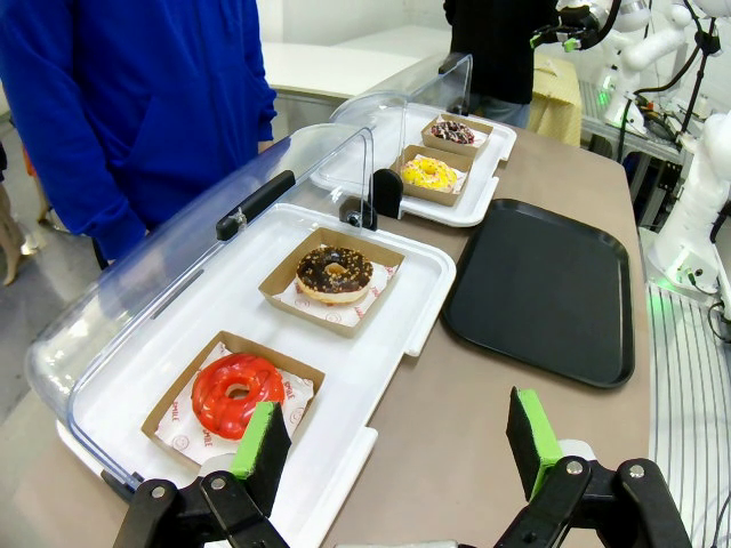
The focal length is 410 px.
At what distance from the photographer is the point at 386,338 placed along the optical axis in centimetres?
46.5

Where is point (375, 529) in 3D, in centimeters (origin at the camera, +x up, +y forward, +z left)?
(-21.8, 31.8, -0.9)

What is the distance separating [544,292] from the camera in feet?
1.756

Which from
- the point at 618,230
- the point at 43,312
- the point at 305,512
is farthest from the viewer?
the point at 43,312

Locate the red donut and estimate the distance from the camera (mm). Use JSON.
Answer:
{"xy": [238, 394], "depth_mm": 377}

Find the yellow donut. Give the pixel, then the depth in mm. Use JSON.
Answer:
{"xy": [430, 175], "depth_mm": 683}

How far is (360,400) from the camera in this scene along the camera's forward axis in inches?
16.04

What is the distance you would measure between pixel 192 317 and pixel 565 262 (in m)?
0.535

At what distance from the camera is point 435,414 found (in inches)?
15.83

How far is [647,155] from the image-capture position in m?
1.368

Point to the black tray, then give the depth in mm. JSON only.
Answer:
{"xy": [543, 285], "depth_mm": 544}

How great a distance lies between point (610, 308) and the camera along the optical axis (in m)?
0.519

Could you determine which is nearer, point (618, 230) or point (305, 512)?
point (305, 512)

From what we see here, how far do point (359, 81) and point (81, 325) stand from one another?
3.771 ft

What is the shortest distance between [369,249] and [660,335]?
582 mm

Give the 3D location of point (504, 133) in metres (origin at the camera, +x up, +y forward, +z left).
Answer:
(0.338, 0.874, -0.319)

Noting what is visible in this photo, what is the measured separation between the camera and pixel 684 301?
0.715 m

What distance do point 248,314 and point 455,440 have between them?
276 mm

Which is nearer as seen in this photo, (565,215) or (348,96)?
(565,215)

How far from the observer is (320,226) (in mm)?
572
